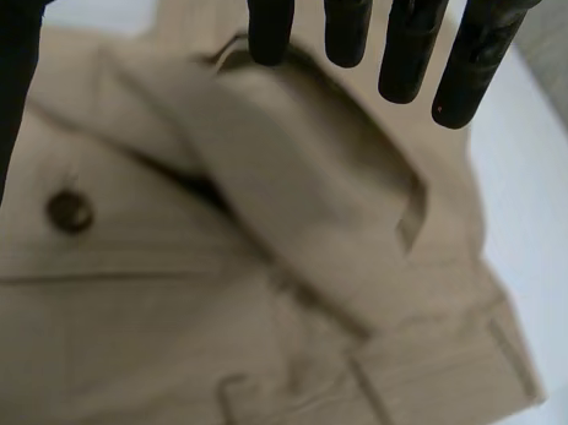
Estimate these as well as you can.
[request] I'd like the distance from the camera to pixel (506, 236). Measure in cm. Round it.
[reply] 43
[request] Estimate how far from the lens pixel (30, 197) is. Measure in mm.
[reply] 212
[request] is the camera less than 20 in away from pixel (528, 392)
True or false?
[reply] True.
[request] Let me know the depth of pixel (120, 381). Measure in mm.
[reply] 194
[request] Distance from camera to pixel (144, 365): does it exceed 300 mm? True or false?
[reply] False.
